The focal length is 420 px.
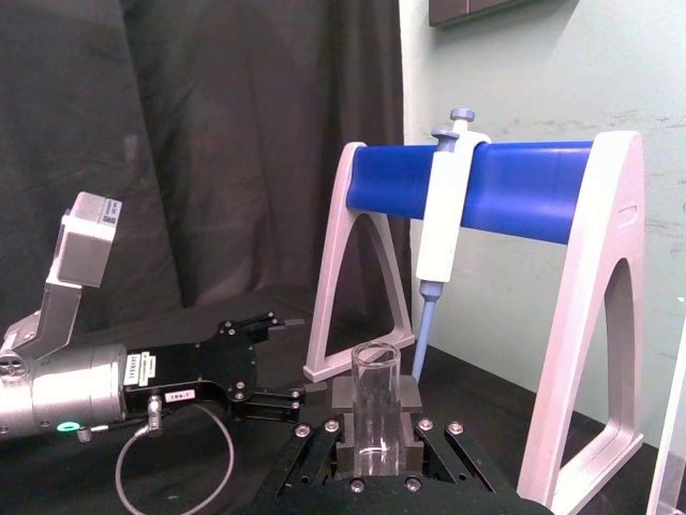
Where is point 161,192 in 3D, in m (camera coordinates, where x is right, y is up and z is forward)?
(-0.298, 0.108, 0.692)

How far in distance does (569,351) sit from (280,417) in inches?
8.36

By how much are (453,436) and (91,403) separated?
0.875ft

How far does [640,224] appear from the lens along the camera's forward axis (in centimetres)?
28.2

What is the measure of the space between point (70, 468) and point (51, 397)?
159 mm

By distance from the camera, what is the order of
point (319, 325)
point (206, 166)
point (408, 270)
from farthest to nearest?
point (408, 270) > point (206, 166) > point (319, 325)

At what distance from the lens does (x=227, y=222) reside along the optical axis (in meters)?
0.771

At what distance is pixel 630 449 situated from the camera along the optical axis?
1.207 feet

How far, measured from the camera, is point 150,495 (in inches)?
14.00

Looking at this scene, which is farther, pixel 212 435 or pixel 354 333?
pixel 354 333

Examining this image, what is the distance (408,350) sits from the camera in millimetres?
589

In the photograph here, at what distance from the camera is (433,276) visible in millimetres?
338

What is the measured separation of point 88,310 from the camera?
673 mm

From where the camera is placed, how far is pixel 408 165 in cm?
40.3

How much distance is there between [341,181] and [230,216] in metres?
0.355

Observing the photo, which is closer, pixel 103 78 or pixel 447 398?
pixel 447 398

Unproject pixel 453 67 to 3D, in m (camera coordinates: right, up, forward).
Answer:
(0.206, 0.353, 0.775)

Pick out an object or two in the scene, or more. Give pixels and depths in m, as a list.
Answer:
- tube (375,376): 0.142 m
